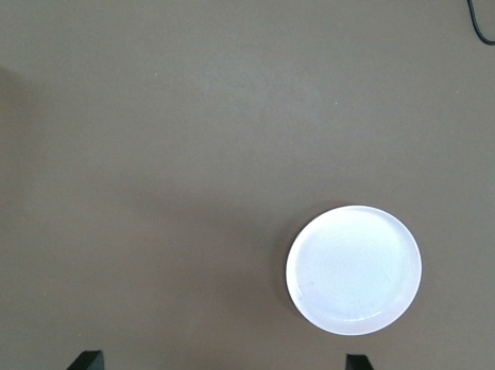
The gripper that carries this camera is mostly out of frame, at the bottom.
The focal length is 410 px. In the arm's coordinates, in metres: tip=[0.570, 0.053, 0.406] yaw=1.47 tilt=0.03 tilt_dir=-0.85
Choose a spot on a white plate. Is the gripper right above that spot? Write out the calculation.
White plate: at (353, 268)
Going straight down, the gripper lands at: (250, 217)
Error right in the picture ≈ 0.142 m
Error up in the picture ≈ -0.074 m
Picture right, in the arm's axes = (cos(yaw), sin(yaw)) = (cos(1.47), sin(1.47)) = (0.101, 0.995)
Picture up, in the arm's axes = (-sin(yaw), cos(yaw)) = (-0.995, 0.101)
Move = error right * picture right + error up * picture up = 0.142 * (0.101, 0.995) + (-0.074) * (-0.995, 0.101) = (0.088, 0.134) m
New position = tip + move = (0.570, 0.053) + (0.088, 0.134) = (0.658, 0.187) m
Length of the move = sqrt(0.088^2 + 0.134^2) = 0.160 m
Lined up (within 0.02 m)? 0.160 >= 0.02, so no
